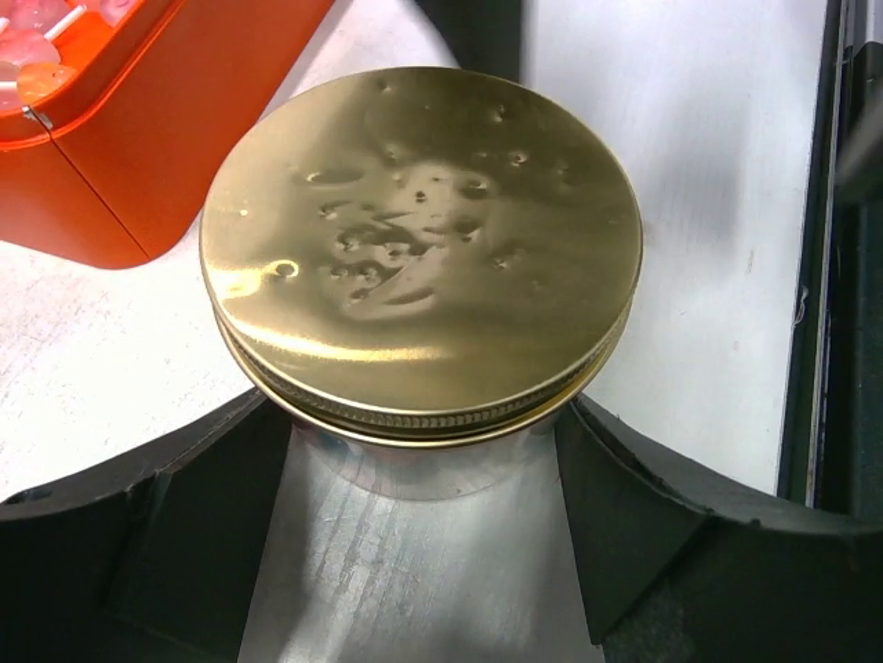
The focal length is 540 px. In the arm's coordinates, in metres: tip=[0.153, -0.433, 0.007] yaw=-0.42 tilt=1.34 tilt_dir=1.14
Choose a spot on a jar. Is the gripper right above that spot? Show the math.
Jar: pixel (425, 304)
Spot straight below the gripper: (420, 400)
Gap right in the picture ≈ 0.002 m
Gap up in the picture ≈ -0.005 m (measured parallel to the ground, though from here the point appears above the landing spot)
Picture right, in the arm's axes = (cos(yaw), sin(yaw)) = (cos(-0.42), sin(-0.42)) = (0.913, -0.408)
Picture up, in the arm's axes = (-sin(yaw), cos(yaw)) = (0.408, 0.913)
Move = gap right * picture right + gap up * picture up = 0.002 * (0.913, -0.408) + (-0.005) * (0.408, 0.913) = (0.000, -0.005) m
Goal = tip + move = (0.153, -0.433) + (0.000, -0.005) = (0.153, -0.438) m
Length of the move = sqrt(0.000^2 + (-0.005)^2) = 0.005 m
Lined up (within 0.02 m)? 0.005 < 0.02, so yes
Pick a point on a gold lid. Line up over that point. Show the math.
Gold lid: pixel (422, 250)
Spot straight below the gripper: (420, 400)
Gap right in the picture ≈ 0.002 m
Gap up in the picture ≈ 0.006 m
Picture right, in the arm's axes = (cos(yaw), sin(yaw)) = (cos(-0.42), sin(-0.42)) = (0.913, -0.408)
Picture up, in the arm's axes = (-sin(yaw), cos(yaw)) = (0.408, 0.913)
Move = gap right * picture right + gap up * picture up = 0.002 * (0.913, -0.408) + 0.006 * (0.408, 0.913) = (0.004, 0.005) m
Goal = tip + move = (0.153, -0.433) + (0.004, 0.005) = (0.157, -0.428) m
Length of the move = sqrt(0.004^2 + 0.005^2) = 0.006 m
Lined up already (within 0.02 m)? 0.006 < 0.02, so yes
